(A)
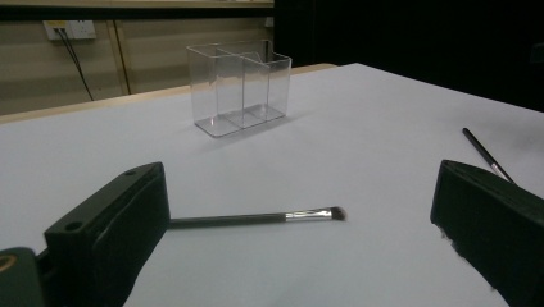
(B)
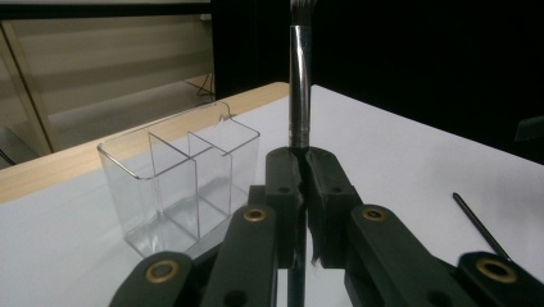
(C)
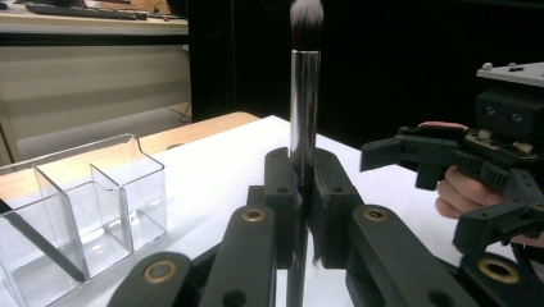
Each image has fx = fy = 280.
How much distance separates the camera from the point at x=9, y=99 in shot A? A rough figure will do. 44 in
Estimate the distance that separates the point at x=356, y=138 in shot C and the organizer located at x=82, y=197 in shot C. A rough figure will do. 39 in
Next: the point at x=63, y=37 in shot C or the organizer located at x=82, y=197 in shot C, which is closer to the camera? the organizer located at x=82, y=197 in shot C
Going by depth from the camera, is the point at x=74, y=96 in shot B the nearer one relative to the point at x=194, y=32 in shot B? yes
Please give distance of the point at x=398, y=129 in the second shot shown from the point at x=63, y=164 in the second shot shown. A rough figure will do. 21 in
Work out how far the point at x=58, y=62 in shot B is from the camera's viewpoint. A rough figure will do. 45 in
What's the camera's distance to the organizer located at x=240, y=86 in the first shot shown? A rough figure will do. 13 in
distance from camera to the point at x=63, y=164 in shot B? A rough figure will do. 14 in
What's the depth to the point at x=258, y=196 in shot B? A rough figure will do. 3 in
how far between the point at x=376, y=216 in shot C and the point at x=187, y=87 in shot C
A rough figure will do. 75 in
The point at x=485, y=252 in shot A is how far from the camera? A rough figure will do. 3 in
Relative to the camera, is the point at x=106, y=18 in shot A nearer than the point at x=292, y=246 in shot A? no
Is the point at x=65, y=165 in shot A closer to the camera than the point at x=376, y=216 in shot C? no
